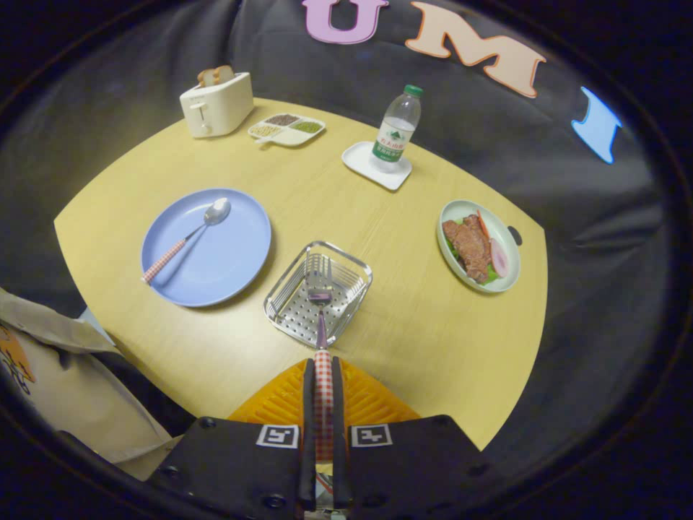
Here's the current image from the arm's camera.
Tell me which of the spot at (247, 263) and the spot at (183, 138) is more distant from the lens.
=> The spot at (183, 138)
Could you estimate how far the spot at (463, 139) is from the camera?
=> Approx. 495 millimeters
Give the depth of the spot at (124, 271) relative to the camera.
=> Approx. 275 millimeters
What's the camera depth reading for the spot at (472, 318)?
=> Approx. 339 millimeters
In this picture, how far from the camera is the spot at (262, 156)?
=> Approx. 430 millimeters
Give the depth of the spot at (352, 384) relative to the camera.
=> Approx. 108 millimeters
